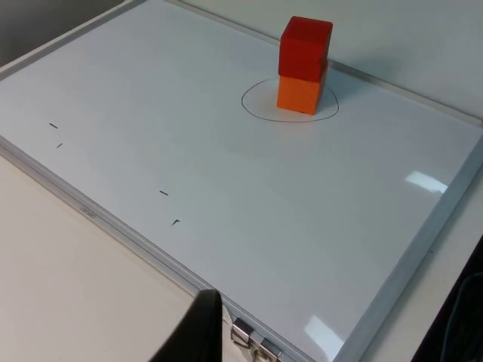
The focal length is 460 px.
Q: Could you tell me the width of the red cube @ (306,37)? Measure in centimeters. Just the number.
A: 5.5
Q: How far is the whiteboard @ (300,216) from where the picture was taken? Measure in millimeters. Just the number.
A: 487
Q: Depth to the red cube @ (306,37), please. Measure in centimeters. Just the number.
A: 52.5
